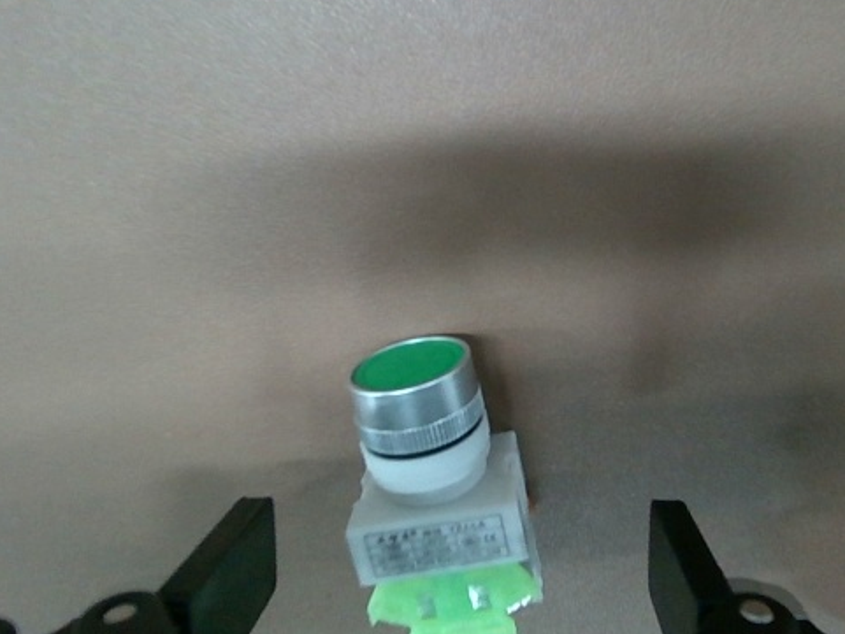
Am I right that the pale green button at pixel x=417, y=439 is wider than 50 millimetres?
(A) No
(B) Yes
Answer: (A)
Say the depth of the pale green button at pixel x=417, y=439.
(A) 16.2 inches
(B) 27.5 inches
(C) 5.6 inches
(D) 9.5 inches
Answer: (C)
